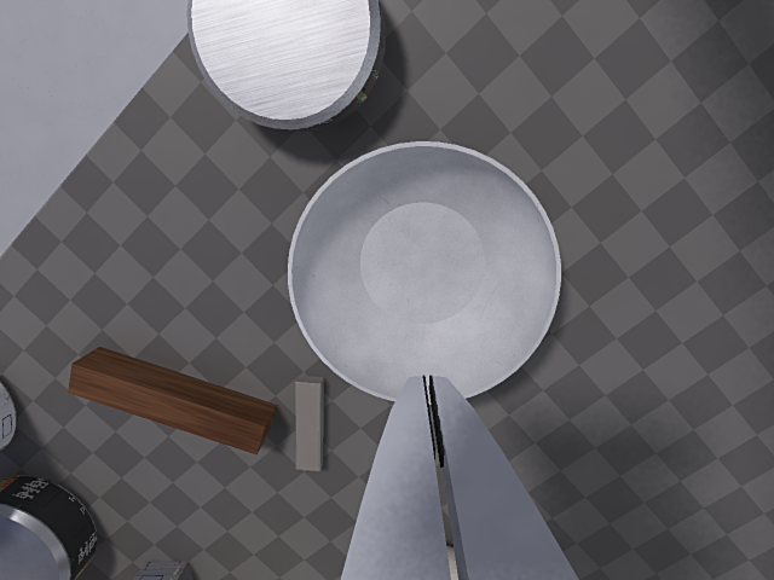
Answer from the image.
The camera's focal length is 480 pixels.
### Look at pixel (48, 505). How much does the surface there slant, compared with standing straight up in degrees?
0 deg.

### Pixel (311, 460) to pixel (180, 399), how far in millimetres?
85 millimetres.

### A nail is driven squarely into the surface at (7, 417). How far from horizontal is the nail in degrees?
0 deg.

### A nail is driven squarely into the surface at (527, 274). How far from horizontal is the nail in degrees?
39 deg.

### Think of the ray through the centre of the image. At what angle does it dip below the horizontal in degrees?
73 deg.

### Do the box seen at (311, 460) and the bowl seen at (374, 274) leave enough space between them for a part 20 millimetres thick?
Yes.

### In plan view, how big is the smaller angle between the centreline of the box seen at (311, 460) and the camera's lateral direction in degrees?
87 deg.

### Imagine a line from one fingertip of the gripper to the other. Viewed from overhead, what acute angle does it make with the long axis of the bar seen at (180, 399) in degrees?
18 deg.

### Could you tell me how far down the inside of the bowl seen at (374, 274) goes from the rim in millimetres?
37 millimetres.

